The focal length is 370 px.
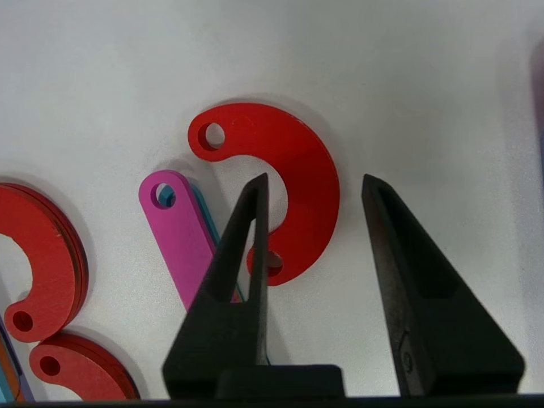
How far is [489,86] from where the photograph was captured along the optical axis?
0.387ft

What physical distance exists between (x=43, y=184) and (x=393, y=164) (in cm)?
14.3

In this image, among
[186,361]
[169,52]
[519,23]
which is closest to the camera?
[186,361]

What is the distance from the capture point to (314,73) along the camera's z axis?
12.8 centimetres

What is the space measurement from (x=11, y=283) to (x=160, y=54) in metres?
0.124

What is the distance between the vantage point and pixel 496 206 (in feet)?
0.409

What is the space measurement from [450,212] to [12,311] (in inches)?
7.30

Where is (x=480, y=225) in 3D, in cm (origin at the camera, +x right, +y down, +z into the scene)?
(7.5, 0.8, 12.7)

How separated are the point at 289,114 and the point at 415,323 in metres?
0.083

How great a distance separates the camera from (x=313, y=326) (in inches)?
5.76

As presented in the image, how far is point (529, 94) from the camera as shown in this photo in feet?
0.380

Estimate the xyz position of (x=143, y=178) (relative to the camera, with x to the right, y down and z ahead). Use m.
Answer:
(-0.051, -0.010, 0.148)

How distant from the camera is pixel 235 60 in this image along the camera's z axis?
132 mm

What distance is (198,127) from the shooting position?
0.132 m

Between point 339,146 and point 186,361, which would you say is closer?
point 186,361

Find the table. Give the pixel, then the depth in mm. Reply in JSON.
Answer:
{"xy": [100, 68], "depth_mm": 142}

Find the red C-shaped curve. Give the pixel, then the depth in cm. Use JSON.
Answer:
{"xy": [298, 169], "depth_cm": 12.8}

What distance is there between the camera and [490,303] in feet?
0.431
